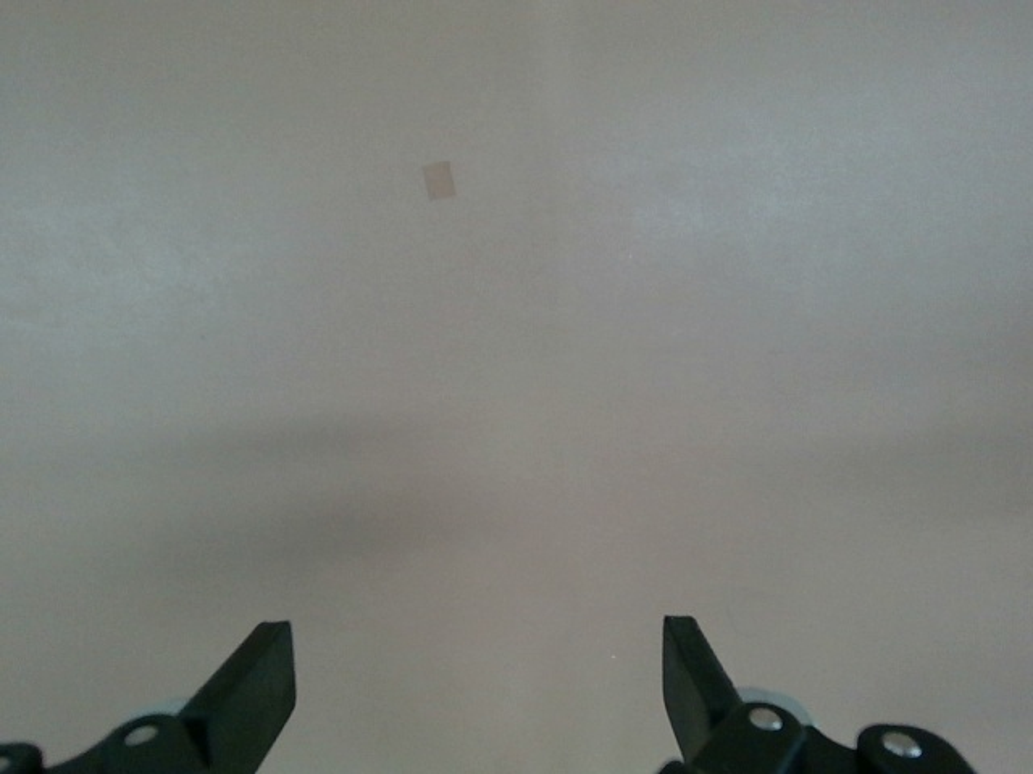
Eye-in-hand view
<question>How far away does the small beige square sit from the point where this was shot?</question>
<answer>53.2 centimeters.</answer>
